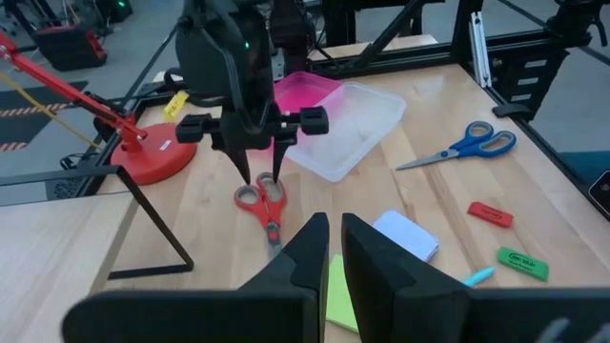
Approach-axis distance from fingertips to the red block seen at (479, 210), please.
(1) 10.2 inches
(2) 20.2 inches
-> 1
Q: lateral offset of the red block seen at (479, 210) from the end effector's fingertips.
(1) right by 8.3 inches
(2) left by 8.3 inches
-> 1
